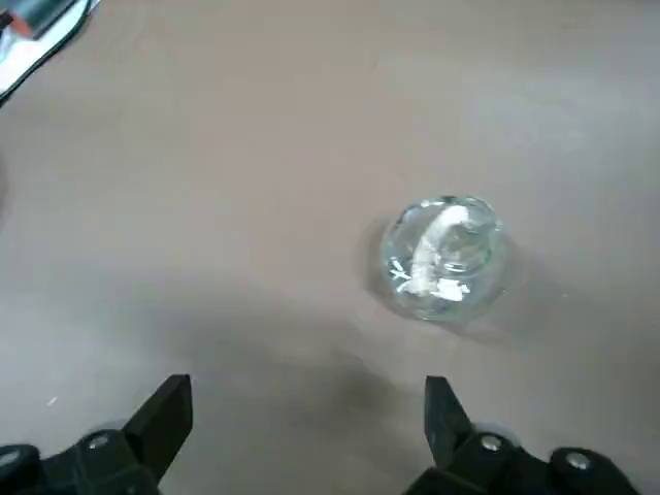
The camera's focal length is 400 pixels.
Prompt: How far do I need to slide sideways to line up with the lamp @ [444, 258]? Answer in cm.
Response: 6.7 cm right

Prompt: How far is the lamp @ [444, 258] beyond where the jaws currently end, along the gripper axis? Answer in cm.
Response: 6.3 cm

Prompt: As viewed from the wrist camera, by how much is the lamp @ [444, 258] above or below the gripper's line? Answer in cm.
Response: 4.0 cm up

